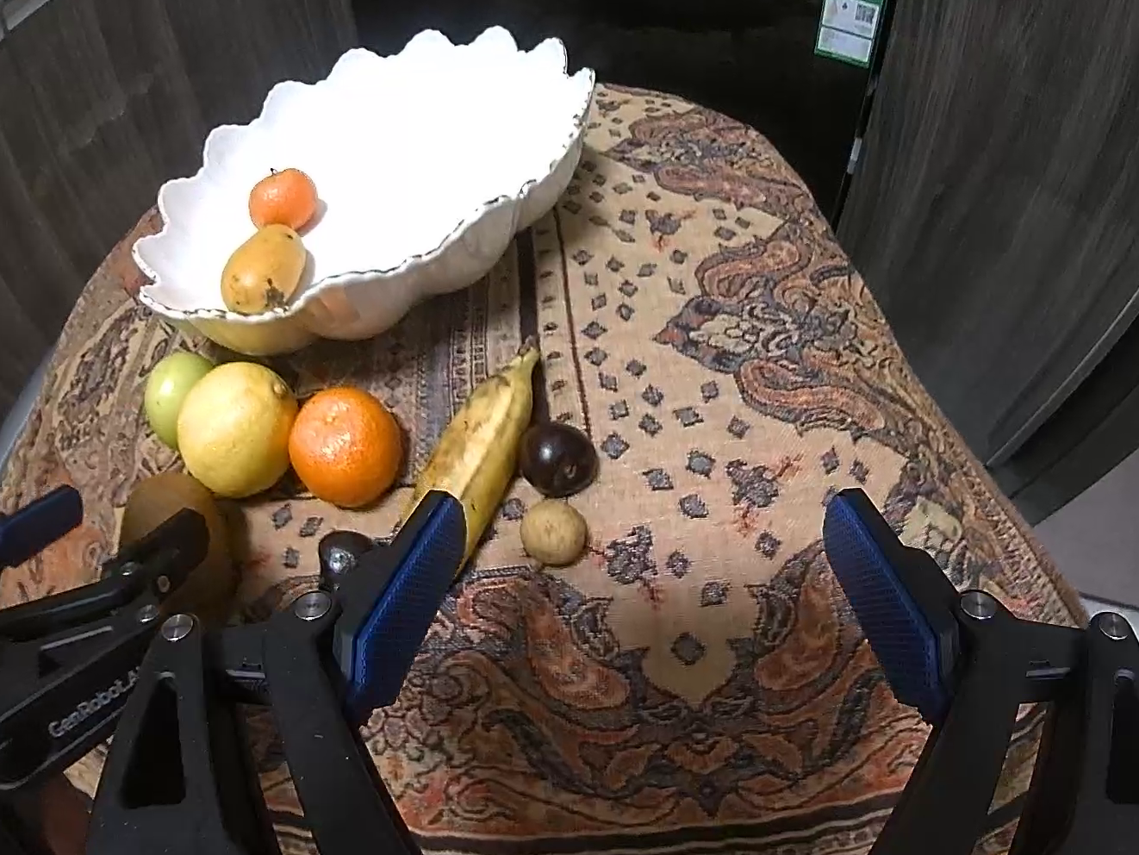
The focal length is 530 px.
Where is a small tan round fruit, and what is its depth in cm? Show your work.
Location: (551, 528)
Endpoints: (520, 532), (587, 532)
Apparent size = 587 - 520 = 67 px
True size ≈ 2.2 cm
Distance from the camera = focal length · true size / apparent size = 530 · 2.2 / 67 = 17.4 cm
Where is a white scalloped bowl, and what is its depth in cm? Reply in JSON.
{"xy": [432, 151], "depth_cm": 32.4}
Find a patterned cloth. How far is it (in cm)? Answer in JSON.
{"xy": [681, 699], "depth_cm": 14.1}
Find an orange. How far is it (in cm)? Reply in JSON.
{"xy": [345, 439], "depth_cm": 16.7}
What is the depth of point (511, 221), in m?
0.204
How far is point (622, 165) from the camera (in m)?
0.320
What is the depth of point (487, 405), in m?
0.185
